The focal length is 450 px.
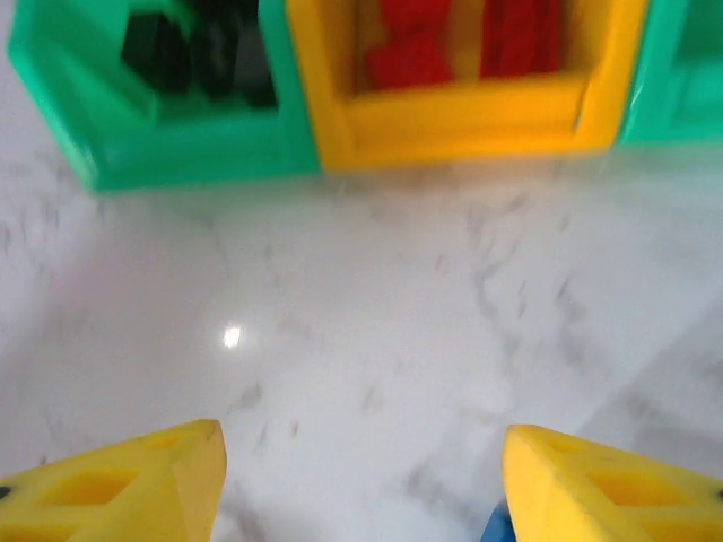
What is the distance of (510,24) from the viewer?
0.20m

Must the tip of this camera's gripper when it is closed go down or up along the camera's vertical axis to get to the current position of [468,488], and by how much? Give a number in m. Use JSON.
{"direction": "down", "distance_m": 0.054}

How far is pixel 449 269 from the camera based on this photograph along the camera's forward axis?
0.21 meters

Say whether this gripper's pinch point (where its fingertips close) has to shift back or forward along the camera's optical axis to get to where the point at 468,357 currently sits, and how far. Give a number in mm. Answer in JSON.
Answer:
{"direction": "forward", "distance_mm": 104}

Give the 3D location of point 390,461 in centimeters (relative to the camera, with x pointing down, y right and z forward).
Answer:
(8.2, 1.3, 19.4)

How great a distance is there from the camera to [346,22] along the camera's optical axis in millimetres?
209

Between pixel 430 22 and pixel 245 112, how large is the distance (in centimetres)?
10.7

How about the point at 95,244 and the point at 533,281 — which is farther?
the point at 95,244

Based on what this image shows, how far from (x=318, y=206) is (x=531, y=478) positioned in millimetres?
172

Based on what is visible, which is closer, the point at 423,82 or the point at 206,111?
the point at 423,82

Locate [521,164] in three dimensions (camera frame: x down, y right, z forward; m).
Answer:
(-0.053, 0.076, 0.211)

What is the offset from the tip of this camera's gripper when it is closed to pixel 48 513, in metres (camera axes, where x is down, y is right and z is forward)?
(-0.004, -0.042, -0.035)

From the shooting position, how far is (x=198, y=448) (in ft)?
0.26

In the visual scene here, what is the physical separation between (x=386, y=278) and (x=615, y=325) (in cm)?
10.1

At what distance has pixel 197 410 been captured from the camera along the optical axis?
0.21 m

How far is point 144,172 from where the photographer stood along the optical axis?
0.21m

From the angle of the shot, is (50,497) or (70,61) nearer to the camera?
(50,497)

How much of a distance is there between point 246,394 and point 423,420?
84 millimetres

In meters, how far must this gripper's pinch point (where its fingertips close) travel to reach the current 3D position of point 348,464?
0.11

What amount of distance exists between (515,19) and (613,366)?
0.16 metres

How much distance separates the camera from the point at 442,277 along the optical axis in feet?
0.68

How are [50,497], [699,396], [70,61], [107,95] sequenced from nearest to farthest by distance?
[50,497] < [699,396] < [70,61] < [107,95]

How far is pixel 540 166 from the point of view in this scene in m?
0.21

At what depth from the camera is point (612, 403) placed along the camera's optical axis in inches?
7.17

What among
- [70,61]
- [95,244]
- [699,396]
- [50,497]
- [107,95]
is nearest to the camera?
[50,497]

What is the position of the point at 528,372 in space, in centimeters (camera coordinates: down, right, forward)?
(4.2, 7.2, 19.1)

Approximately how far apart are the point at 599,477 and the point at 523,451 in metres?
0.01
